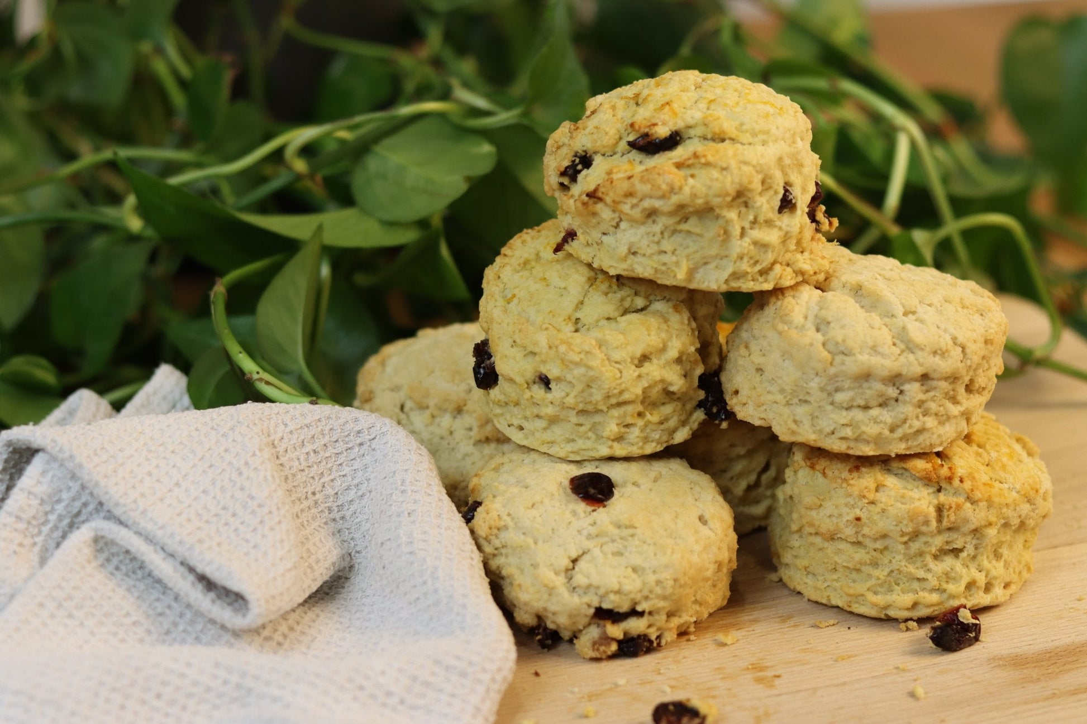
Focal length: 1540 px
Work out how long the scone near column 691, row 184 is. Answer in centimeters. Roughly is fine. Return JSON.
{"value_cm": 6}
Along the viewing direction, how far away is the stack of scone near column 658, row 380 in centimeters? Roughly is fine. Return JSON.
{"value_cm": 34}
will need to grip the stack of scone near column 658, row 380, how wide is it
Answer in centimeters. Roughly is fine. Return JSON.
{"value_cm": 15}
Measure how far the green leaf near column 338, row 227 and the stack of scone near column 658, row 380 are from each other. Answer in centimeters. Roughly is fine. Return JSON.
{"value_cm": 13}
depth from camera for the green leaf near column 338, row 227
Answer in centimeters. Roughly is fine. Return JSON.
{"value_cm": 43}
